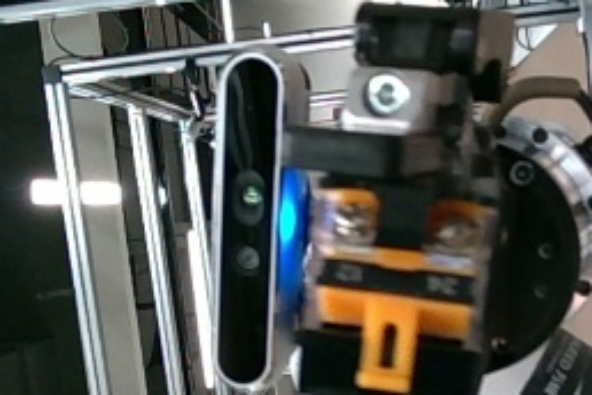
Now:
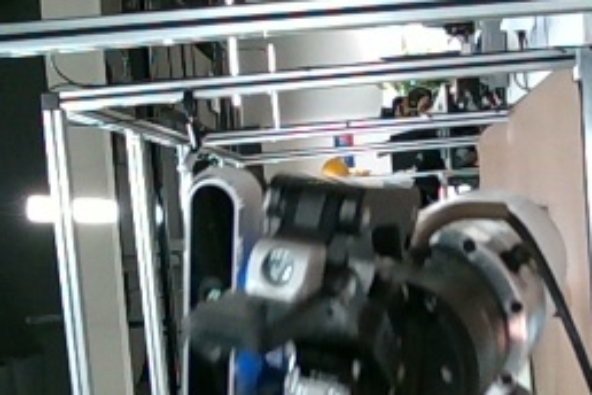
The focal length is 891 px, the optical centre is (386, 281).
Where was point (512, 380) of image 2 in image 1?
moved
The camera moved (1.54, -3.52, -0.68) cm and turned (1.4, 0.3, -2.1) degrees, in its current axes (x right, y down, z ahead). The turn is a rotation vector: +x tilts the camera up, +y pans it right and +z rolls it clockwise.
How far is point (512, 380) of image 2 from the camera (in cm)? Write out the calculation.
In image 1: it moved, so can't triangulate
Depth ≈ 36.3 cm
